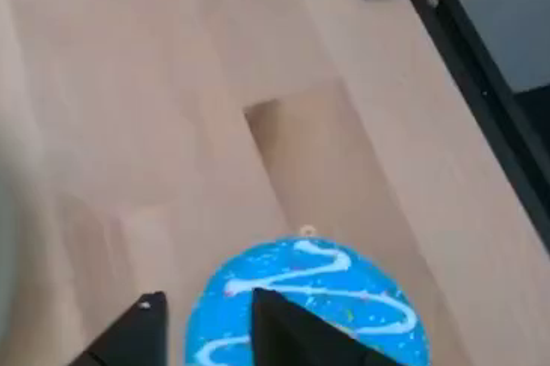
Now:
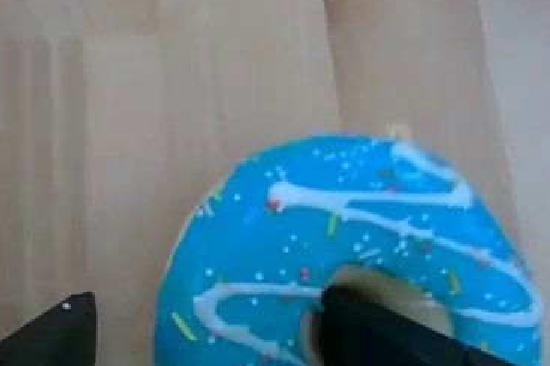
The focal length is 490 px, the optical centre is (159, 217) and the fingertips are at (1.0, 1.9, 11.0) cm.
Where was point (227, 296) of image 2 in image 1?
[214, 349]
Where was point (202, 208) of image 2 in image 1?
[195, 303]
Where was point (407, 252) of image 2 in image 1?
[315, 302]
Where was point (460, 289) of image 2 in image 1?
[353, 317]
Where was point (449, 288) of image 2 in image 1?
[347, 318]
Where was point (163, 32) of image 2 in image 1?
[166, 202]
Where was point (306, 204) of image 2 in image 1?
[247, 288]
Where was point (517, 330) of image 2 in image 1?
[397, 335]
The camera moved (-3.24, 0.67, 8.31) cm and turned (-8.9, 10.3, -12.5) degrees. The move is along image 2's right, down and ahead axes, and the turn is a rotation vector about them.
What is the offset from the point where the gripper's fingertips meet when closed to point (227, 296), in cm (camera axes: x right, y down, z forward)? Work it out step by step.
In image 1: (214, 349)
Lens distortion: small
Corrected for the turn = (214, 349) rotated by (8.9, -10.3, 12.5) degrees = (105, 269)
Disparity in x = 105 - 227 = -122 px
Pixels from centre = 105 - 159 = -54 px
Depth = (focal length · move right - pixels from centre · move ahead) / disparity = (490 · (-3.24) - (-54) · 8.31) / (-122) = (-1587.6 - (-448.74)) / (-122) = -1138.86 / (-122) = 9.3 cm
Right of the camera = (x - centre x) · depth / focal length = (227 - 159) · 9.3 / 490 = 1.3 cm
Down from the camera = (y - centre y) · depth / focal length = (296 - 217) · 9.3 / 490 = 1.5 cm
Offset = (right, down, depth) - fingertips = (1.3, 1.5, 9.3) - (1.0, 1.9, 11.0) = (0.3, -0.4, -1.7) cm
Between the fingers? yes
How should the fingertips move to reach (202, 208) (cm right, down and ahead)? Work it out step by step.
In image 1: (195, 303)
Lens distortion: small
Corrected for the turn = (195, 303) rotated by (8.9, -10.3, 12.5) degrees = (96, 223)
Disparity in x = 96 - 202 = -106 px
Pixels from centre = 96 - 159 = -63 px
Depth = (focal length · move right - pixels from centre · move ahead) / disparity = (490 · (-3.24) - (-63) · 8.31) / (-106) = (-1587.6 - (-523.53)) / (-106) = -1064.07 / (-106) = 10.0 cm
Right of the camera = (x - centre x) · depth / focal length = (202 - 159) · 10.0 / 490 = 0.9 cm
Down from the camera = (y - centre y) · depth / focal length = (208 - 217) · 10.0 / 490 = -0.2 cm
Offset = (right, down, depth) - fingertips = (0.9, -0.2, 10.0) - (1.0, 1.9, 11.0) = (-0.1, -2.1, -1.0) cm
Between the fingers? no
